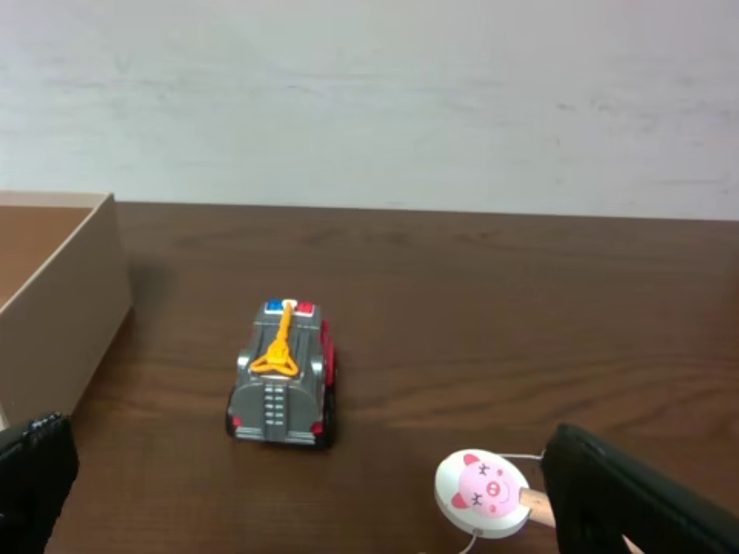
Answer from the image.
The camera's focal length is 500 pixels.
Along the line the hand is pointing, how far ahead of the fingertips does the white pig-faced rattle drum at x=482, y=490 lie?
120 millimeters
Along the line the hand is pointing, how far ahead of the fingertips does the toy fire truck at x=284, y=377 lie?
156 millimeters
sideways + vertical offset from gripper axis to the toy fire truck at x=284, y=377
Left: 13 millimeters, then down: 95 millimeters
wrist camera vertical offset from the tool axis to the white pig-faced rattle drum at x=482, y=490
Down: 141 millimeters
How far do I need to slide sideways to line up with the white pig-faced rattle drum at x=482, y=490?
Right: 93 millimeters
